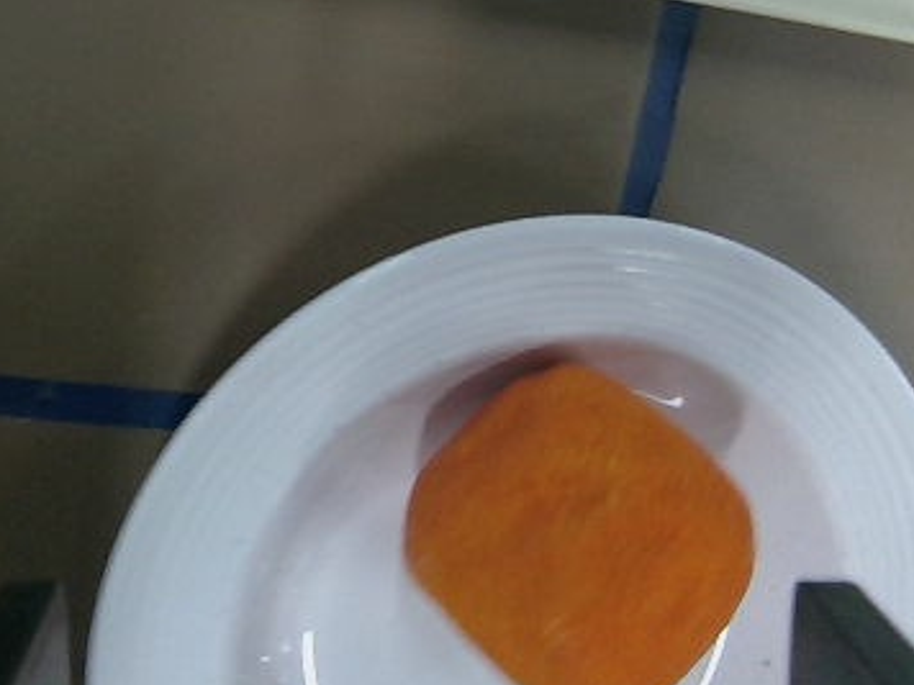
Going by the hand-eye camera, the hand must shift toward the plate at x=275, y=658 down.
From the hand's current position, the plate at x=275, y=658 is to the left.
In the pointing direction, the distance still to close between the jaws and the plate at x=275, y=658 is 12cm.
